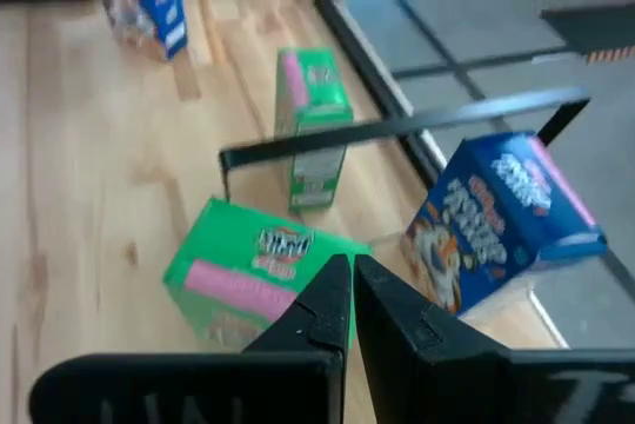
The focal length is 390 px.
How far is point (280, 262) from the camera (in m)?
0.145
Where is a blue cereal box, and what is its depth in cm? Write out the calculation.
Position in the image: (503, 224)
Endpoints: (458, 148), (517, 277)
Span in pixels = √((517 - 458)² + (277 - 148)²) = 142 px
Actual span ≈ 7.1 cm
Depth = focal length · actual span / span in pixels = 390 · 7.1 / 142 = 19.5 cm
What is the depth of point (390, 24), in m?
2.087
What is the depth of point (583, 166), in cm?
169.1
